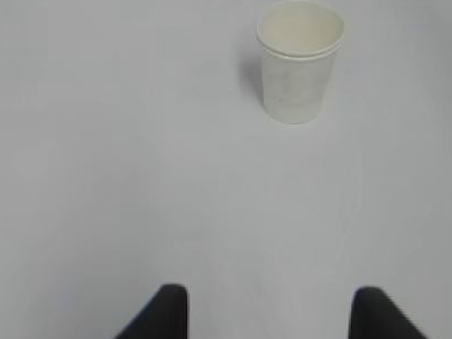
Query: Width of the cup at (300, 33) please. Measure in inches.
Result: About 2.2in
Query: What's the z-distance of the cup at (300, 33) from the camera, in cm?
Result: About 47.0cm
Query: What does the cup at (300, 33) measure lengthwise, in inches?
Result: About 4.0in
